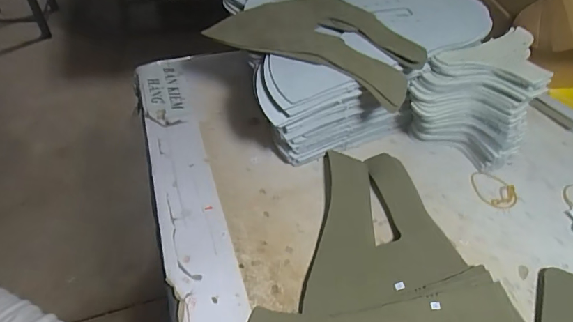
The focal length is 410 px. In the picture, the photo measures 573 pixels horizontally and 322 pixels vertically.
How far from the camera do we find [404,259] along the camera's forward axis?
35.4 centimetres

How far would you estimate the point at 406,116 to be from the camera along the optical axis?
1.503 ft

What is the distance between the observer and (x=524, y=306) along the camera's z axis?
342mm

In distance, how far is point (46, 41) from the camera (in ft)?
6.906

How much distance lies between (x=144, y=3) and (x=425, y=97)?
2414 mm

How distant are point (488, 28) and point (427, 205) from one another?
0.205 metres

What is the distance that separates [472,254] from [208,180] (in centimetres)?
26.1

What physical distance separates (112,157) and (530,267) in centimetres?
165.4

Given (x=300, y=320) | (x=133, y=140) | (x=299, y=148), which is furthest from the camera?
(x=133, y=140)

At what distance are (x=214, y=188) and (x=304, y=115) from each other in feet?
0.393

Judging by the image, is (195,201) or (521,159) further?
(521,159)

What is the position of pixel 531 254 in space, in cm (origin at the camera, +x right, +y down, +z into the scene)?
(22.8, 8.7, 37.5)

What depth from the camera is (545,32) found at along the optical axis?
16.24 inches

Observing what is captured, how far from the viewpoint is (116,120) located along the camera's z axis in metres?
1.759

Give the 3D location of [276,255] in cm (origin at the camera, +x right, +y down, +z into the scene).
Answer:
(-0.8, 8.2, 36.2)

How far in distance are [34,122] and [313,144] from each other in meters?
1.795

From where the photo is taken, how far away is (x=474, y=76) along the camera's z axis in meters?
0.392

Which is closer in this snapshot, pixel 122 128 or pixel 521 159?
pixel 521 159

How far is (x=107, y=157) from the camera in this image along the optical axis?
173.2cm

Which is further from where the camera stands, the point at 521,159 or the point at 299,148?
the point at 521,159

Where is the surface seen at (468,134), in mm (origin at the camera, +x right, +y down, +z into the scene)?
(197, -29, 438)

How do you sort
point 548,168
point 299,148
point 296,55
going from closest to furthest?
point 296,55 → point 299,148 → point 548,168

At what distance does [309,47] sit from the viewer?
37.3 cm
